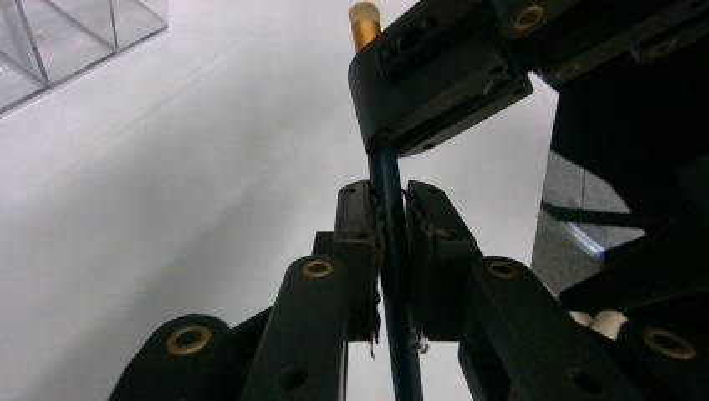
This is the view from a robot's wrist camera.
point (527, 107) vs point (19, 381) nearer ... Point (19, 381)
closest between point (273, 167) and point (99, 259) ... Point (99, 259)
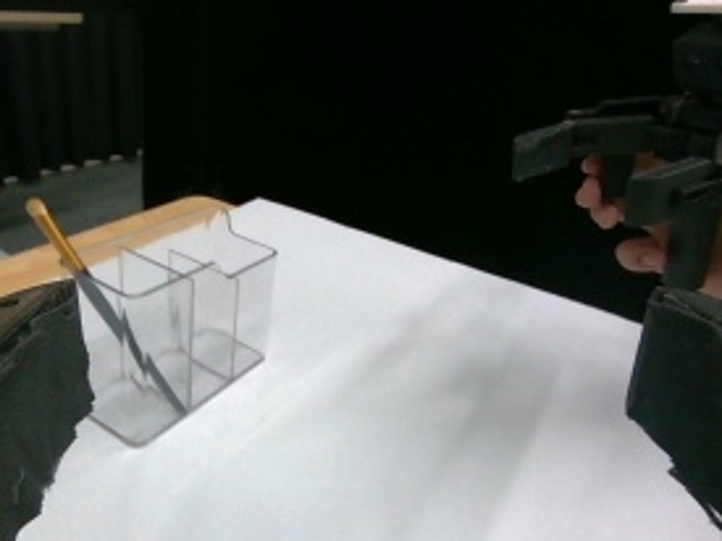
point (683, 379) vs point (421, 497) nearer ... Point (683, 379)
closest between point (190, 185) and point (691, 447) ... Point (691, 447)
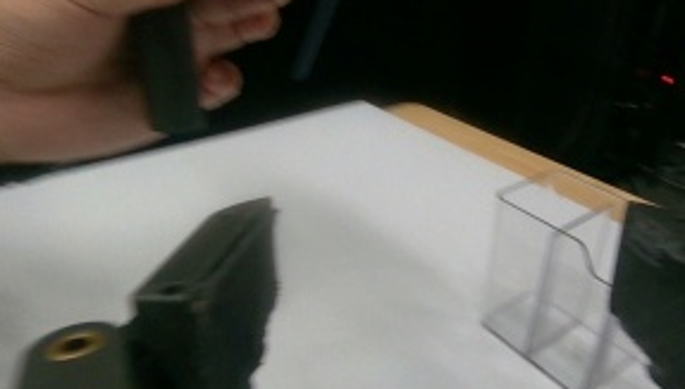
point (409, 158) vs point (571, 332) nearer ... Point (571, 332)
closest between point (409, 70) and point (605, 91) ... Point (605, 91)
